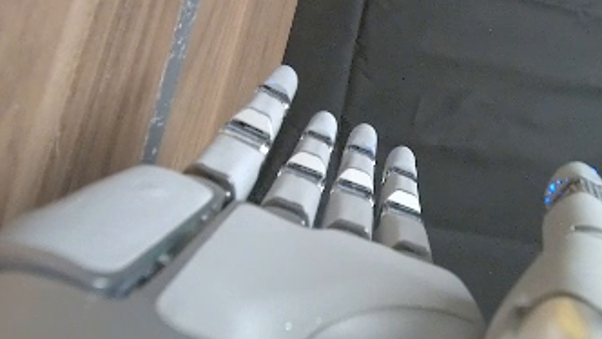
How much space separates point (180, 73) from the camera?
260 mm

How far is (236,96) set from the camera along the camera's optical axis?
37.4 cm

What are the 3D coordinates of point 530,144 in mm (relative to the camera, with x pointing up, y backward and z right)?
(30, -473, 296)

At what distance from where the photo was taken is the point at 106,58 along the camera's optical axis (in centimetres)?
19.2

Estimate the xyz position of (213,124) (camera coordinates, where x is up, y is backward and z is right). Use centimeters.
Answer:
(3.4, -33.6, -6.5)

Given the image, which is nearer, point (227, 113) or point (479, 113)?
point (227, 113)

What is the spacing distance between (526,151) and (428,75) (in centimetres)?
15.7

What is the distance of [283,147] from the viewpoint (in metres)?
0.51

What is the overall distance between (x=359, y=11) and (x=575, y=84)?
0.965 ft

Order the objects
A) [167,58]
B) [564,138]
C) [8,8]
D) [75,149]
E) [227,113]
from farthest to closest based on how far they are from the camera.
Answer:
1. [564,138]
2. [227,113]
3. [167,58]
4. [75,149]
5. [8,8]

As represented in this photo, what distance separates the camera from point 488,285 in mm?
494

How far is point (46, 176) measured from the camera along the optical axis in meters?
0.18

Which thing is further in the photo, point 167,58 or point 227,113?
point 227,113

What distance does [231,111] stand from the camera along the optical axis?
0.37 m

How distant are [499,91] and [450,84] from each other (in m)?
0.07

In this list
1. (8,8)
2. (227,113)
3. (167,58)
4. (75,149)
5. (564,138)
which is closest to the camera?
(8,8)

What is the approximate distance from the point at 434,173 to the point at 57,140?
1.343 feet

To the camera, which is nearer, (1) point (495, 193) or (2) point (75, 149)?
(2) point (75, 149)

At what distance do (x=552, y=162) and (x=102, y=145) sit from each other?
0.49 metres

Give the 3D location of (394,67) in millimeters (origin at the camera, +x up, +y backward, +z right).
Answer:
(119, -491, 120)

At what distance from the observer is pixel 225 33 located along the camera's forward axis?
12.25 inches

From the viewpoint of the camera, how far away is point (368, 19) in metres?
0.49
